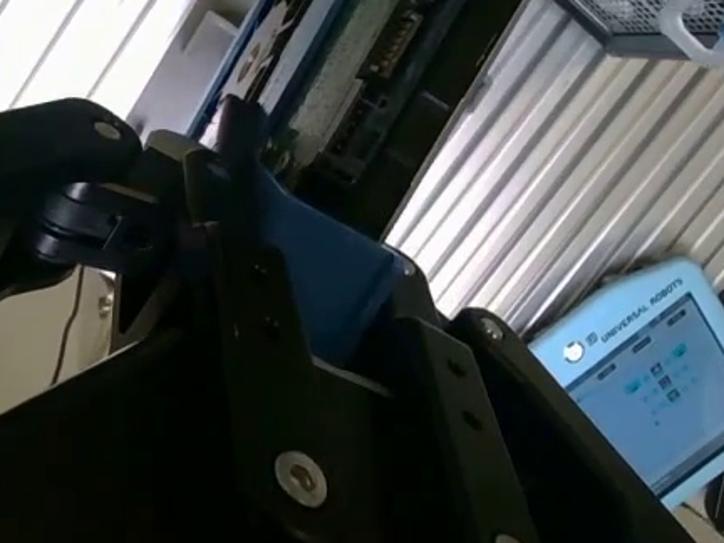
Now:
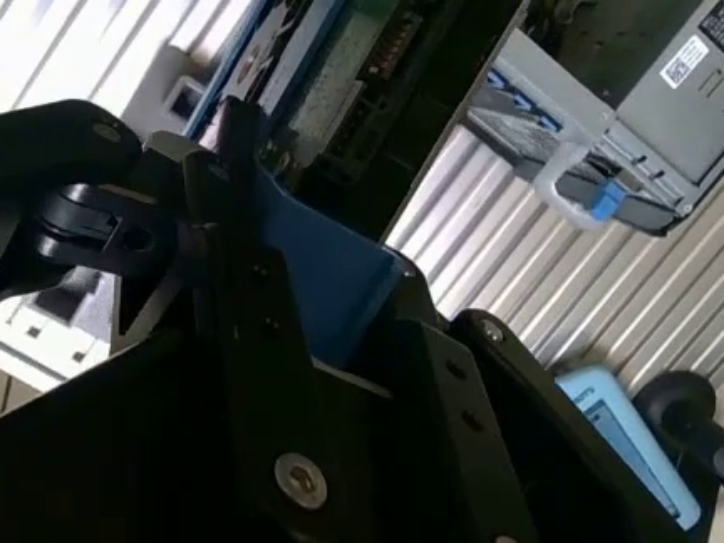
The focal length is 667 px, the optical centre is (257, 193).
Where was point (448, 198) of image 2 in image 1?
[536, 78]
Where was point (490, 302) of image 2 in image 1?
[575, 190]
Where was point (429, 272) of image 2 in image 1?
[516, 156]
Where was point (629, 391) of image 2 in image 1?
[715, 286]
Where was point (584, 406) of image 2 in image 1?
[669, 301]
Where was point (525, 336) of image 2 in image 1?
[610, 227]
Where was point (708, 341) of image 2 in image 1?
out of view
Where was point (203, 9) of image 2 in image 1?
out of view
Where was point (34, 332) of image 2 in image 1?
hidden
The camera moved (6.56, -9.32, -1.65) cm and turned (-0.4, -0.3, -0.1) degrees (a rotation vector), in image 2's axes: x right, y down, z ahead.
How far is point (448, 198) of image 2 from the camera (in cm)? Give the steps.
Same point in image 1: (536, 78)
Lens distortion: small
Without the rotation = (536, 78) rotated by (0.4, 0.3, 0.1) degrees = (541, 73)
Parallax in y = 73 − 198 = -125 px
Pixels from centre = 73 − 193 = -120 px
Depth = (focal length × move down − pixels from centre × move ahead) / parallax = (667 × (-9.32) − (-120) × (-1.65)) / (-125) = (-6216.44 − 198) / (-125) = -6414.44 / (-125) = 51.3 cm
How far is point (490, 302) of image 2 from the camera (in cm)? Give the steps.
Same point in image 1: (575, 190)
Lens distortion: small
Without the rotation = (575, 190) rotated by (0.4, 0.3, 0.1) degrees = (579, 186)
Parallax in y = 186 − 302 = -116 px
Pixels from centre = 186 − 193 = -7 px
Depth = (focal length × move down − pixels from centre × move ahead) / parallax = (667 × (-9.32) − (-7) × (-1.65)) / (-116) = (-6216.44 − 11.55) / (-116) = -6227.99 / (-116) = 53.7 cm
